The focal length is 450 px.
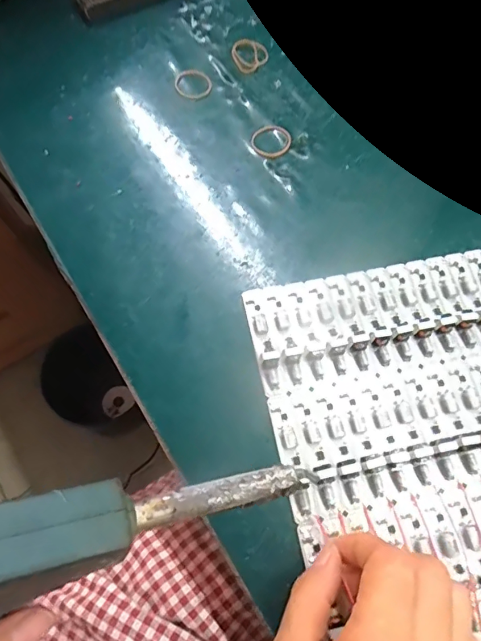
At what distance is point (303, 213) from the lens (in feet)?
1.113

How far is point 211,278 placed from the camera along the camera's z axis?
12.42 inches

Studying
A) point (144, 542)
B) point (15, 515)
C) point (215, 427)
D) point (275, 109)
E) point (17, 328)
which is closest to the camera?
point (15, 515)

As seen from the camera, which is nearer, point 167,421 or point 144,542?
point 167,421

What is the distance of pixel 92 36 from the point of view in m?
0.403

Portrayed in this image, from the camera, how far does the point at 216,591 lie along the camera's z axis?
1.007ft

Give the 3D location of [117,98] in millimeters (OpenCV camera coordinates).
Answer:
(-101, -183, 371)

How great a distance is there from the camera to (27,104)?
0.393m

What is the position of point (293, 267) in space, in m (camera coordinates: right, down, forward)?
(0.037, -0.038, 0.321)

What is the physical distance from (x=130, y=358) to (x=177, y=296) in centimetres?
5.3

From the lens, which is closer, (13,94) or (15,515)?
(15,515)

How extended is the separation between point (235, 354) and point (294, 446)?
69mm

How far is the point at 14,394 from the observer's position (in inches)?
37.37

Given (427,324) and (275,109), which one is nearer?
(427,324)

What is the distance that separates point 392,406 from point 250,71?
0.301 meters

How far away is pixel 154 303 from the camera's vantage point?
311 mm

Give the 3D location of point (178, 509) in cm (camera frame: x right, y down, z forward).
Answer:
(-2.5, 7.8, 18.6)

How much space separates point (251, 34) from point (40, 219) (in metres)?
0.250

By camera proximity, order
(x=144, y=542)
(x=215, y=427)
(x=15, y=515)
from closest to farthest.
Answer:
1. (x=15, y=515)
2. (x=215, y=427)
3. (x=144, y=542)

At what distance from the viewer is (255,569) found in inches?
10.01

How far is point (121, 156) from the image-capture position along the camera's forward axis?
1.163ft

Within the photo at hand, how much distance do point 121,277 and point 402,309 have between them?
0.642ft

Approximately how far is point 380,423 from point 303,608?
112 millimetres
